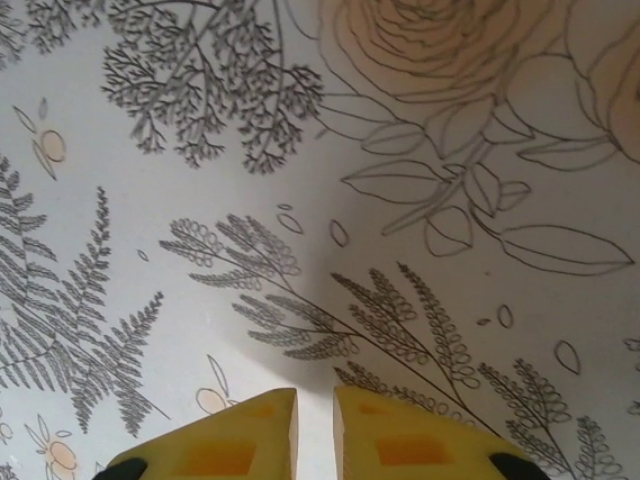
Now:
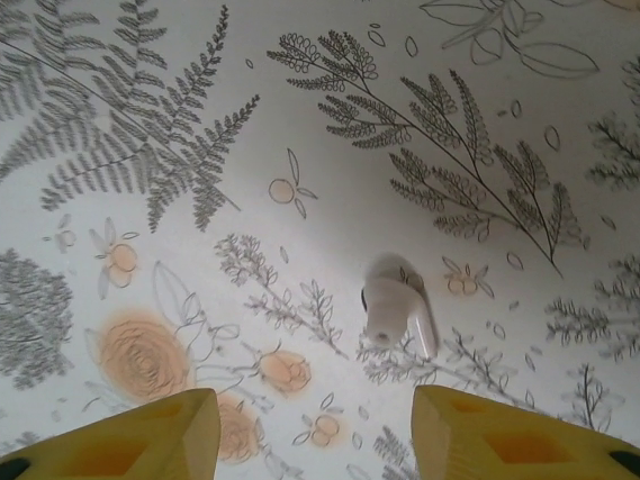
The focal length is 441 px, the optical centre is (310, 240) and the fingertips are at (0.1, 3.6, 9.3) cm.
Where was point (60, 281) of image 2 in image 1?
[9, 471]
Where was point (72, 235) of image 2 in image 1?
[8, 428]
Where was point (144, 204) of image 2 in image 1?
[69, 403]
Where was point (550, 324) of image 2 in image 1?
out of view
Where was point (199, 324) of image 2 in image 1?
out of view
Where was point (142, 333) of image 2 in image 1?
out of view
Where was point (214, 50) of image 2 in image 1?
[100, 239]
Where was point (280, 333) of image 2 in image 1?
out of view
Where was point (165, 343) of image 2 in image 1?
out of view
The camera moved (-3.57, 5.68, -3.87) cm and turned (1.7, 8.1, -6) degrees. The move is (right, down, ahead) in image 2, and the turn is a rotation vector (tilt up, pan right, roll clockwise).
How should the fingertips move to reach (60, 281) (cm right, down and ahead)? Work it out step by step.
Same point in image 1: (9, 471)
Lens distortion: small
With the camera's turn undone = (9, 471) rotated by (-1.7, -8.1, 6) degrees = (-127, 477)
Shift in y = 477 - 281 = 196 px
Pixels from centre = 477 - 240 = 237 px
Depth = (focal length * move down - pixels from centre * move ahead) / shift = (441 * 5.68 - 237 * (-3.87)) / 196 = (2504.88 - (-917.19)) / 196 = 3422.07 / 196 = 17.5 cm
Right of the camera ≈ -10.1 cm
Down from the camera ≈ 1.7 cm
Offset = (right, down, depth) - fingertips = (-10.1, 1.7, 17.5) - (0.1, 3.6, 9.3) = (-10.2, -1.9, 8.2) cm
Is that point where the fingertips would close? no
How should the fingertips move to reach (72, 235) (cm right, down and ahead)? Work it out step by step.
Same point in image 1: (8, 428)
Lens distortion: small
With the camera's turn undone = (8, 428) rotated by (-1.7, -8.1, 6) degrees = (-122, 427)
Shift in x = -122 - 72 = -194 px
Pixels from centre = -122 - 310 = -432 px
Depth = (focal length * move right - pixels from centre * move ahead) / shift = (441 * (-3.57) - (-432) * (-3.87)) / (-194) = (-1574.37 - 1671.84) / (-194) = -3246.21 / (-194) = 16.7 cm
Right of the camera = (x - centre x) * depth / focal length = (72 - 310) * 16.7 / 441 = -9.0 cm
Down from the camera = (y - centre y) * depth / focal length = (235 - 240) * 16.7 / 441 = -0.2 cm
Offset = (right, down, depth) - fingertips = (-9.0, -0.2, 16.7) - (0.1, 3.6, 9.3) = (-9.1, -3.8, 7.4) cm
Is that point where the fingertips would close? no
